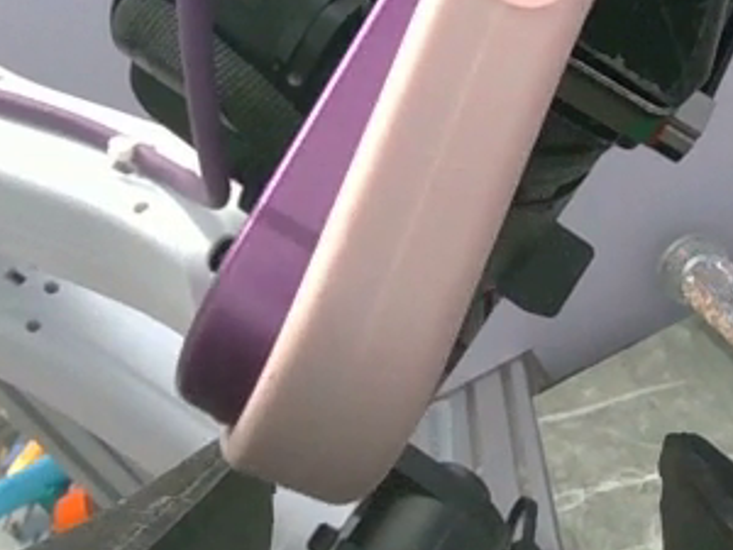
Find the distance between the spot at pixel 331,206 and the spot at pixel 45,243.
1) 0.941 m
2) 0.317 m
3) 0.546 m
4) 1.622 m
2)

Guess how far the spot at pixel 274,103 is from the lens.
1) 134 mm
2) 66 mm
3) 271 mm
3)

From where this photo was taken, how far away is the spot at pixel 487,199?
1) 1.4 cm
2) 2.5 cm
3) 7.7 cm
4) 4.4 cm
3)

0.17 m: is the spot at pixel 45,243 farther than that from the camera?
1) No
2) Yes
2)

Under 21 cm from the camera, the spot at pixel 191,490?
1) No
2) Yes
2)

